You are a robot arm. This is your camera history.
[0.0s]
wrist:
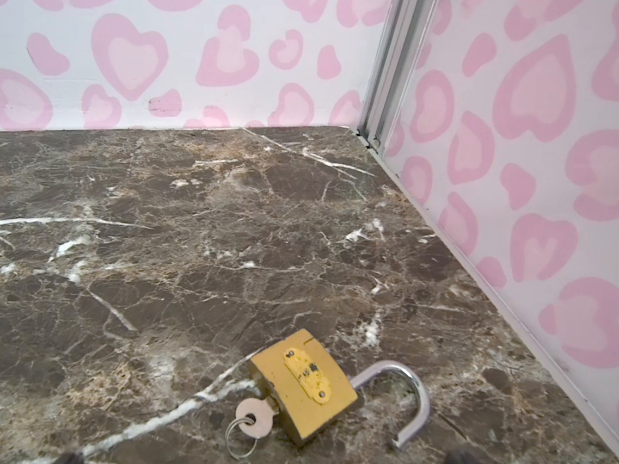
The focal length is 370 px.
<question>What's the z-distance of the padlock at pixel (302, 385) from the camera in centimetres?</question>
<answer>18.5</answer>
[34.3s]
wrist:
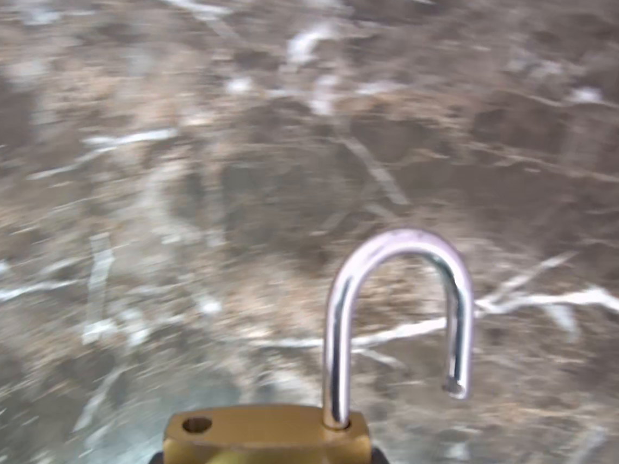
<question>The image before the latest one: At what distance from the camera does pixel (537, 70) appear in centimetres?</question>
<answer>33.6</answer>
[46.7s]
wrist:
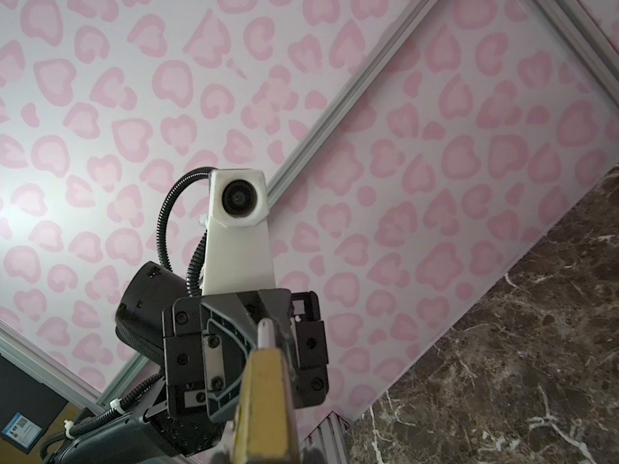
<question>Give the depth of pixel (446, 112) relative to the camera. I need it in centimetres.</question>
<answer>68.3</answer>
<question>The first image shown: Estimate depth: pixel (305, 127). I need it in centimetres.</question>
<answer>44.3</answer>
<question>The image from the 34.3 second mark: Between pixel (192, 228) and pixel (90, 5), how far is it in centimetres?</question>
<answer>12.5</answer>
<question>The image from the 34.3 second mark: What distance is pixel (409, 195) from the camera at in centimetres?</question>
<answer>18.7</answer>
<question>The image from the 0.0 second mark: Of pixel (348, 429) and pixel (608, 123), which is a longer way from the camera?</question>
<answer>pixel (608, 123)</answer>
